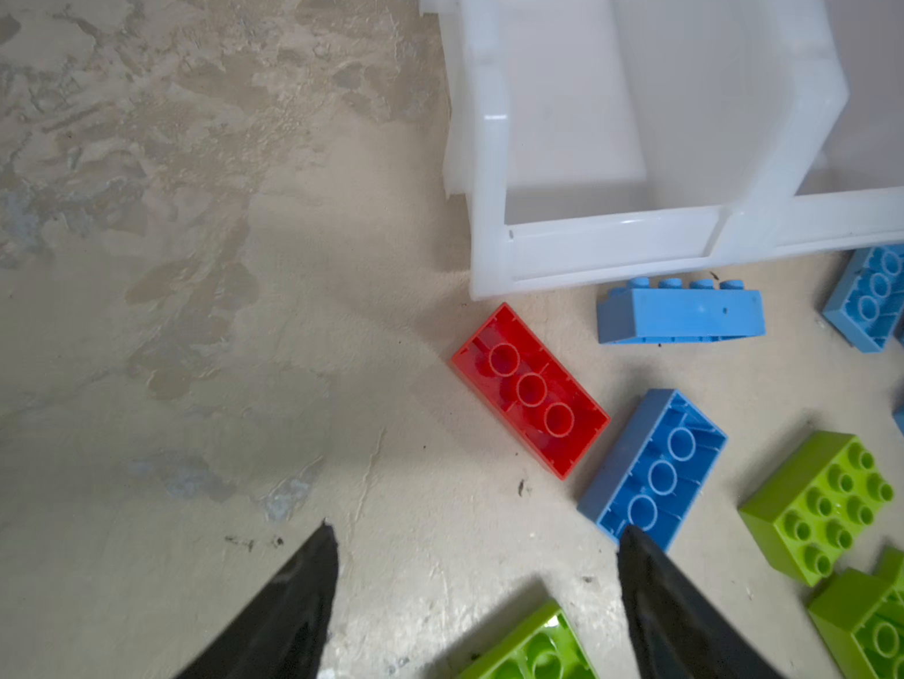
Putting the red lego at x=504, y=364 and the blue lego at x=651, y=477 in a lunchbox without changing their sideways order in the image, on which side does the red lego at x=504, y=364 end up: right or left?
=> Left.
If you cut the picture in two and binned the half with the light blue brick at x=863, y=310, which half, left or right, did you bin?
=> Right.
In a horizontally flipped copy of this photo, which side of the blue lego at x=651, y=477 would the light blue brick at x=863, y=310 be on: left or right?
=> Left.
